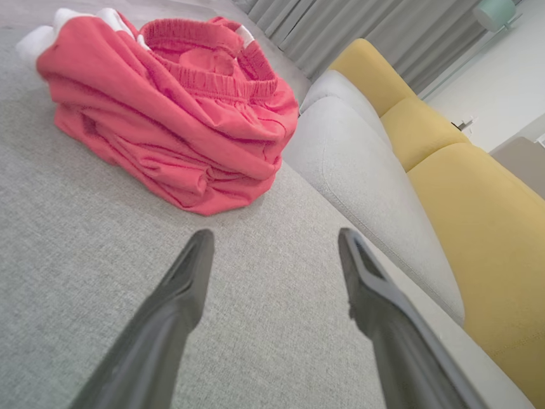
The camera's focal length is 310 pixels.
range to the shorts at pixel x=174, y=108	0.198 meters
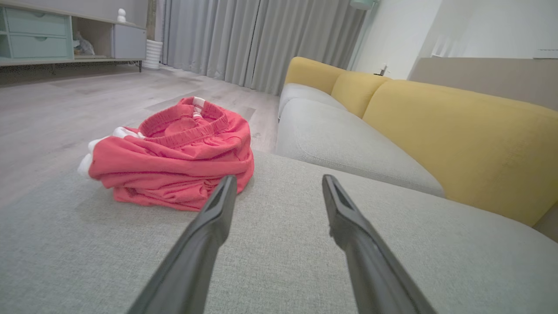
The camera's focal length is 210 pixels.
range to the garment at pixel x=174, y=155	0.243 meters
